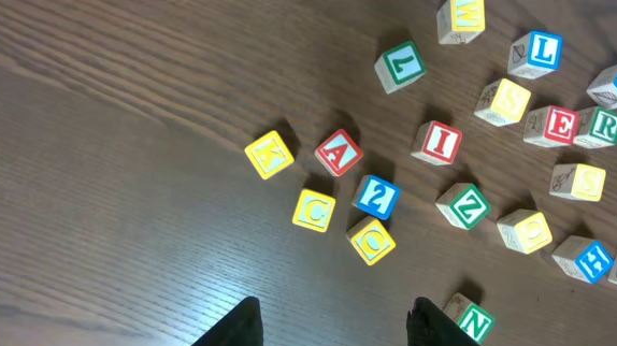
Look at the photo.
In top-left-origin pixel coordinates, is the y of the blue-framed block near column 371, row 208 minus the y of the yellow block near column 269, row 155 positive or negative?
positive
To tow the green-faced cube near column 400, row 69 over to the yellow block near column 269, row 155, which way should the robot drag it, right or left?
left
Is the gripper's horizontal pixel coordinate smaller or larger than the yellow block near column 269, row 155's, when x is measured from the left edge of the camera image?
larger
